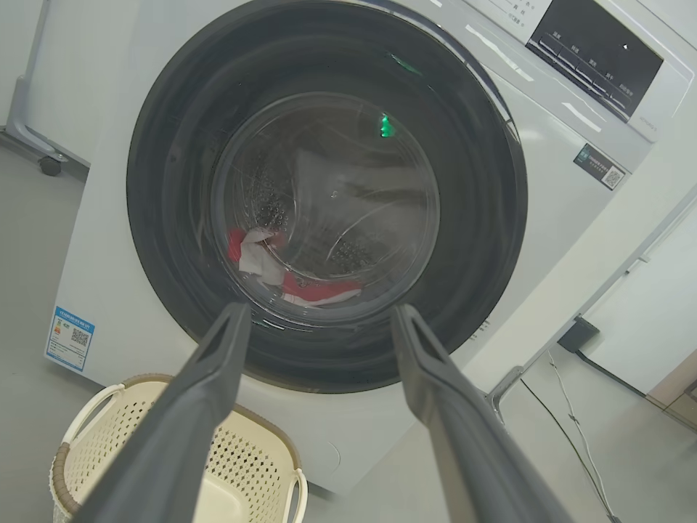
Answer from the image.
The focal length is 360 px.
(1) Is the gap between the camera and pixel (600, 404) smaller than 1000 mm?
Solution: No.
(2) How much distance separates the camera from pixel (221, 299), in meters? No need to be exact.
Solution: Approximately 0.46 m.
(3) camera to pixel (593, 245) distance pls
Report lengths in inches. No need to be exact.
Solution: Approximately 40 in.
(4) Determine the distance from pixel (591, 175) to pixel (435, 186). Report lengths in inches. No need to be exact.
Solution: Approximately 7 in.
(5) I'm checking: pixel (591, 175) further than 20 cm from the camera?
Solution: Yes.
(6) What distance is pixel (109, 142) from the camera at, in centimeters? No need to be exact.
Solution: Approximately 42 cm.
